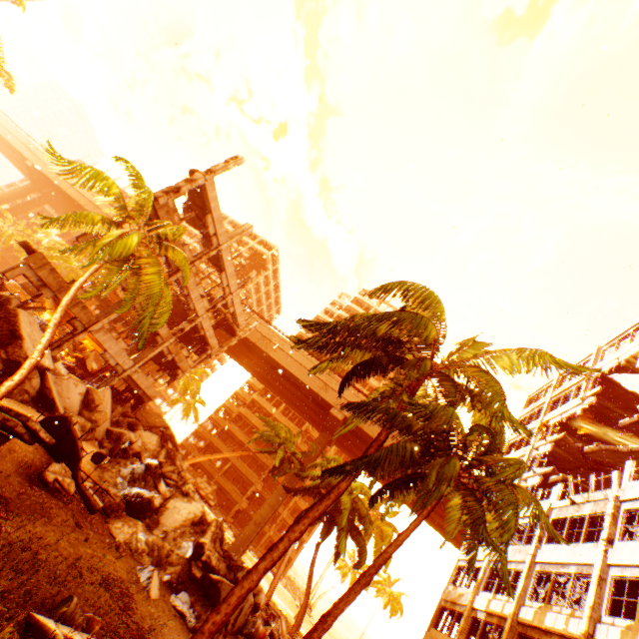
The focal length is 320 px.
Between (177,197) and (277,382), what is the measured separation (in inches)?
1205

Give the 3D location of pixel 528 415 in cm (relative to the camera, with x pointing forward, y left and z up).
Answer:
(3114, -2039, -939)

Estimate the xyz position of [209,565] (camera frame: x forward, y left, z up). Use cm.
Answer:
(1172, 405, -903)

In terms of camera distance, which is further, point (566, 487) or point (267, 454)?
point (267, 454)

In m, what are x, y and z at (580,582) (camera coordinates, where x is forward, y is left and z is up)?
(16.17, -13.22, -13.32)

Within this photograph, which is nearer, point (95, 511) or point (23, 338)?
point (95, 511)

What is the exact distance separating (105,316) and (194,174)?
31.2ft

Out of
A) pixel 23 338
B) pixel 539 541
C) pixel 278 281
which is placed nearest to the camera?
pixel 23 338

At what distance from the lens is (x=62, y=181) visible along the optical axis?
182ft

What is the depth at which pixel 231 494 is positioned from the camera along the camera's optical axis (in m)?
44.8

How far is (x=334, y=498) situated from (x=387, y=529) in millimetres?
31056

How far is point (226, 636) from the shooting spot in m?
10.3

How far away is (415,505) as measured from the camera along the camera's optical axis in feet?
20.8

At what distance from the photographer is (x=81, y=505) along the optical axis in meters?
10.3

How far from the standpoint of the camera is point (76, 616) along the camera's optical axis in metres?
6.18

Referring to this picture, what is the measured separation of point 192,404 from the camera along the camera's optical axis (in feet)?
139

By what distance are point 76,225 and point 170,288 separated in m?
3.71

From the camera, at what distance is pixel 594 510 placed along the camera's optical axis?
15.9m

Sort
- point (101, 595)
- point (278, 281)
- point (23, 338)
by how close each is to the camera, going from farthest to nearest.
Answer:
point (278, 281) > point (23, 338) > point (101, 595)

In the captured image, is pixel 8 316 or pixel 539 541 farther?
pixel 539 541

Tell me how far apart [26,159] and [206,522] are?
7552 cm

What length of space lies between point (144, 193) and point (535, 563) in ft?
83.9

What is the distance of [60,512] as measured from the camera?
902cm
